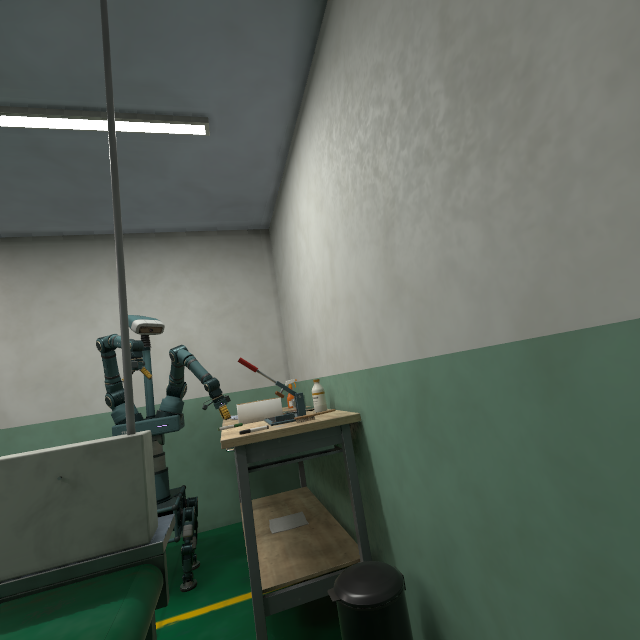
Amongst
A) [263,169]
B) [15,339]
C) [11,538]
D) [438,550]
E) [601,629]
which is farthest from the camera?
[15,339]

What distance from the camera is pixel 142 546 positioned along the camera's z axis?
869 millimetres

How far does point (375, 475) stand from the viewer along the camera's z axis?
1.57m

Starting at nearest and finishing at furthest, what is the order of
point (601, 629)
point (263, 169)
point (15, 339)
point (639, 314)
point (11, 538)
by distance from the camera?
point (639, 314), point (601, 629), point (11, 538), point (263, 169), point (15, 339)

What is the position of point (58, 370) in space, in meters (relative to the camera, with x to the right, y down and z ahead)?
(-2.170, 0.419, 2.889)

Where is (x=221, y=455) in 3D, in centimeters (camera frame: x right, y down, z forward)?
(-86.9, 119.5, 307.2)

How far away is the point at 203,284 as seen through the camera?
3.34 meters

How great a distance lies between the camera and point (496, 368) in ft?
2.66

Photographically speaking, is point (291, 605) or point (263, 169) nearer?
point (291, 605)

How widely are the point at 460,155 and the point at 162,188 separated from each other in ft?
8.07

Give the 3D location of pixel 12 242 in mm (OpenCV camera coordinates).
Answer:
(-2645, -667, 2995)

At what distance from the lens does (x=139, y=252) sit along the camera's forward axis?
3.25 metres

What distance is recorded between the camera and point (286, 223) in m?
2.79

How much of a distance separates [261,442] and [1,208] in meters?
2.72

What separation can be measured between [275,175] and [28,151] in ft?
5.08

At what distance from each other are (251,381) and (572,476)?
2855mm

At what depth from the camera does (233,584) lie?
2.04 metres

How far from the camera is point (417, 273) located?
1083 millimetres

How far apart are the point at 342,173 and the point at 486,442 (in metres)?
1.24

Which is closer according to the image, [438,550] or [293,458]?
[438,550]

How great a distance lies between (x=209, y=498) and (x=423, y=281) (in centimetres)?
282.6

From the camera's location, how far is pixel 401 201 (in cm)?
112.8

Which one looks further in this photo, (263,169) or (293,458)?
(263,169)
